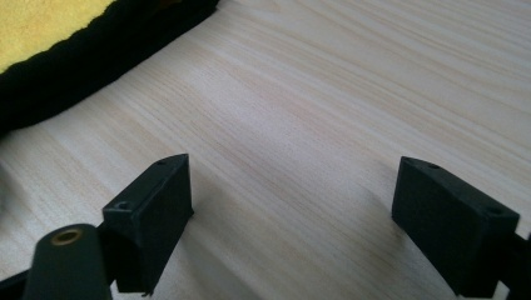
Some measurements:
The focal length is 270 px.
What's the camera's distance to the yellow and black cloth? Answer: around 12.6 centimetres
